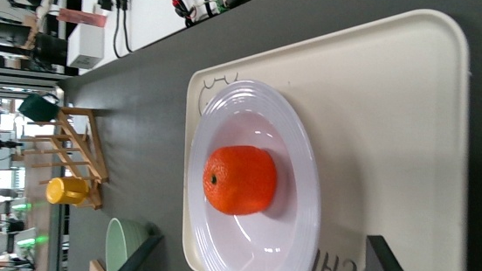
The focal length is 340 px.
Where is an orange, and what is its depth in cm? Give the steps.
Pixel: (239, 179)
Endpoints: (203, 180), (276, 180)
Apparent span = 276 - 203 = 73 px
Actual span: about 7.2 cm
Distance from the camera = focal length * actual span / apparent span = 340 * 7.2 / 73 = 33.5 cm
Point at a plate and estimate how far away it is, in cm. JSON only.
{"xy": [257, 255], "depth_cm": 36.0}
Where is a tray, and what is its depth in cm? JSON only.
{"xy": [377, 89], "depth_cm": 25.5}
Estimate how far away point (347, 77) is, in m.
0.278
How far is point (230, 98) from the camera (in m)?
0.359
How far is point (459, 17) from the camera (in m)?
0.214
